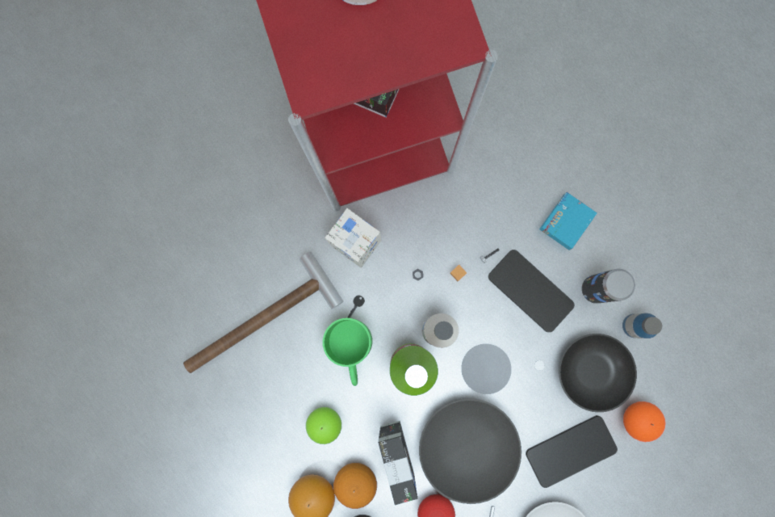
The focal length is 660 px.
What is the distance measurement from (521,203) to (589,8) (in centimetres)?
40.6

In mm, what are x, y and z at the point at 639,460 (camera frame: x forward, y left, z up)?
(1187, -453, -363)

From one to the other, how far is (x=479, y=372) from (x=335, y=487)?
32.5 cm

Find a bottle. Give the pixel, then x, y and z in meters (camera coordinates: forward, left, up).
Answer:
(440,330), at (1.047, -0.084, -0.115)

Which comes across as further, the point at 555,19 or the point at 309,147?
the point at 555,19

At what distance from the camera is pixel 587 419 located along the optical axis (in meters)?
1.192

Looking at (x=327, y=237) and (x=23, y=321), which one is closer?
(x=327, y=237)

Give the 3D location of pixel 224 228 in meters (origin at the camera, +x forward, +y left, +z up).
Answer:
(1.239, 0.305, 0.057)

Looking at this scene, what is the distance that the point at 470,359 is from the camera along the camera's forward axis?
120.5cm

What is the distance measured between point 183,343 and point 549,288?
680 millimetres

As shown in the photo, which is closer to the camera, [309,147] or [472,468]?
[309,147]

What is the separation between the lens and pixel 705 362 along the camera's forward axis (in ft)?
3.950

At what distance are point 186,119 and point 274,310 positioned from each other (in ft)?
1.331

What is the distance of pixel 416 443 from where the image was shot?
1.194 meters

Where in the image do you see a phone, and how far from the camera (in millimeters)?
[571,451], 1182 millimeters

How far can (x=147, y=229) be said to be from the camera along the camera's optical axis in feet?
4.069

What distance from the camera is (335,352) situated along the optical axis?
1209 millimetres

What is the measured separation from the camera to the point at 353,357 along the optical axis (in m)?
1.207

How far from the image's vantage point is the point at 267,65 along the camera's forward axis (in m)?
1.271
